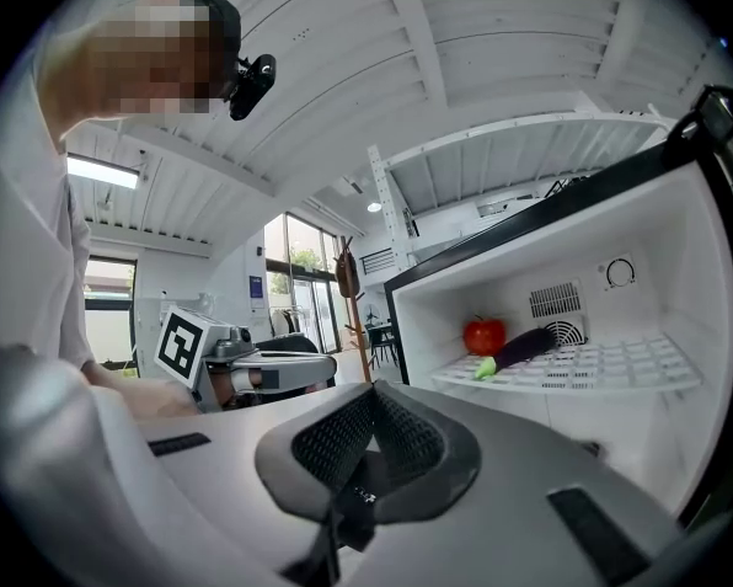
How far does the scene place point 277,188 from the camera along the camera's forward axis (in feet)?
6.051

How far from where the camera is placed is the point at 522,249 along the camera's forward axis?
13.5 centimetres

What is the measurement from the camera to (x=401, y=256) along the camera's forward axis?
68.1 centimetres

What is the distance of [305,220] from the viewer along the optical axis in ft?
16.940

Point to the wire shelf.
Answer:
(600,364)

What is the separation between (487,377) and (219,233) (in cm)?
344.9

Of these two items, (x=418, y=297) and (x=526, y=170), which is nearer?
(x=418, y=297)

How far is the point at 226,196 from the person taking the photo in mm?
1781

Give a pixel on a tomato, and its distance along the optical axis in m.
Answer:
[483, 336], 0.303 m

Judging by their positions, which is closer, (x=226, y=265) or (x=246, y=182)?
(x=246, y=182)

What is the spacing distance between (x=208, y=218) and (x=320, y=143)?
6.139 feet

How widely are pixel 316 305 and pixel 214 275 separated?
277.4 centimetres

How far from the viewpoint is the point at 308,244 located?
5.181 metres

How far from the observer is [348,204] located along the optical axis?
16.484 feet

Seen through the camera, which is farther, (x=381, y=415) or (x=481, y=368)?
(x=481, y=368)

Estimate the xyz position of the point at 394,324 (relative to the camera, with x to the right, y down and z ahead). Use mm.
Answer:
(48, 54, 318)

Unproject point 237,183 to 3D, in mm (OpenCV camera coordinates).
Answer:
(-1285, -1074, 1482)

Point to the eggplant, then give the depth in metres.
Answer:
[530, 341], 0.223 metres

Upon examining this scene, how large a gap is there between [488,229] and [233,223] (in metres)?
3.001

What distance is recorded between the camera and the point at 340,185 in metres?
4.145
